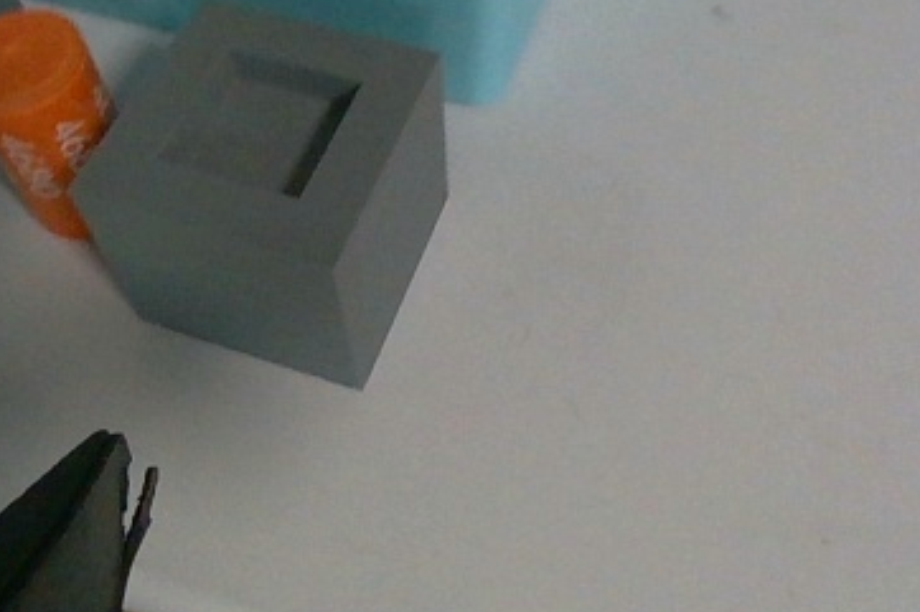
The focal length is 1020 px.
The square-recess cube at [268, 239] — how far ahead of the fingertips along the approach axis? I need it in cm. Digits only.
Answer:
17.3
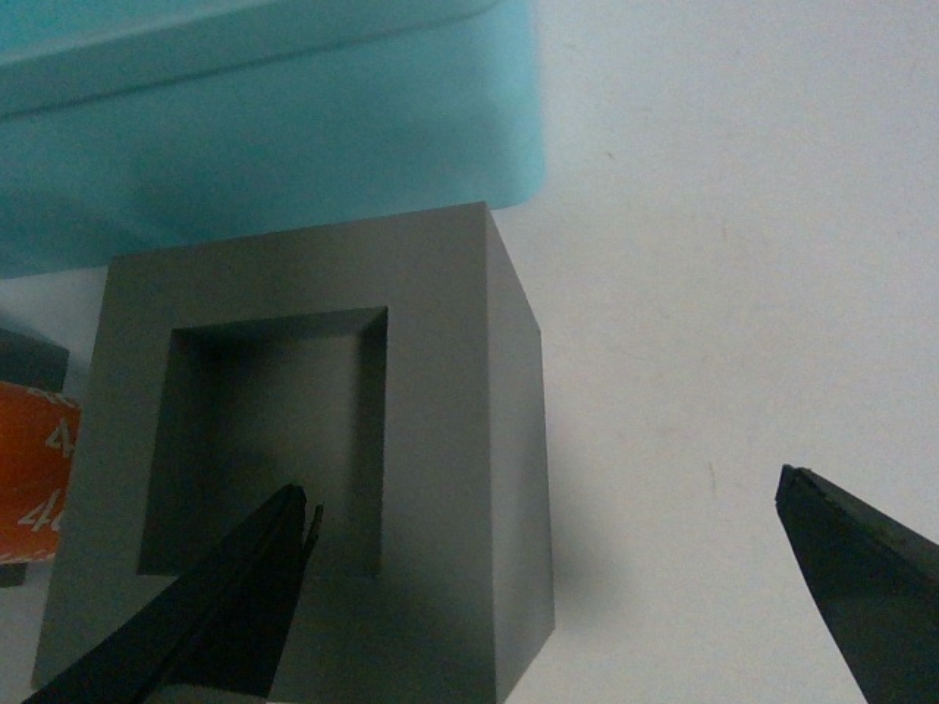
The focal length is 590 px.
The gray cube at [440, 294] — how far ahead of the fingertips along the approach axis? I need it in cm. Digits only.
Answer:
2.7
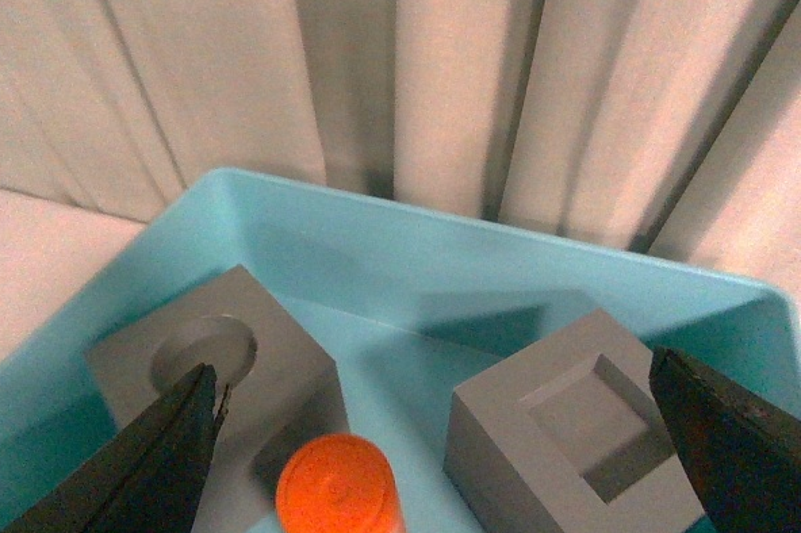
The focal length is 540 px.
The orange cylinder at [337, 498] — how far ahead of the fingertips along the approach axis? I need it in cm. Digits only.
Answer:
5.4
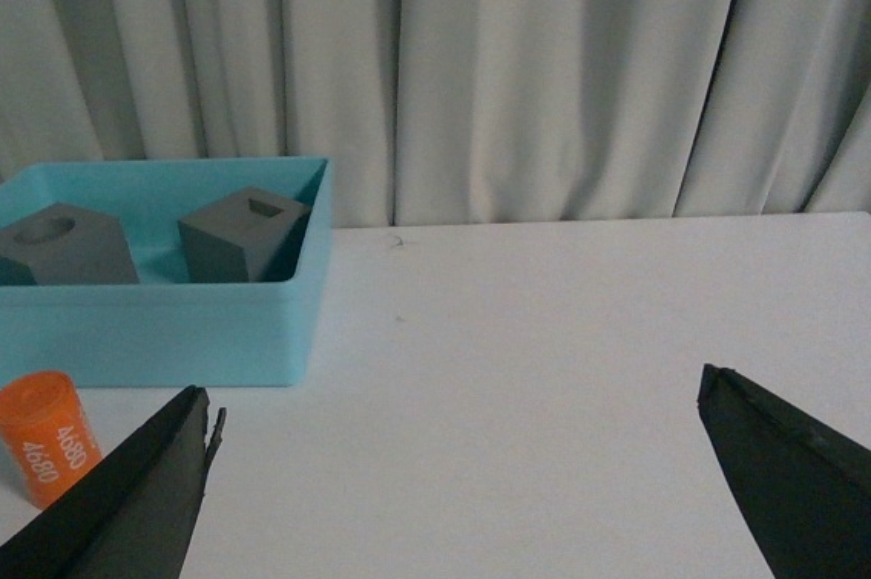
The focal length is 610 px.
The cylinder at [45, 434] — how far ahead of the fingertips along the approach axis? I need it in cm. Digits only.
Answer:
17.9
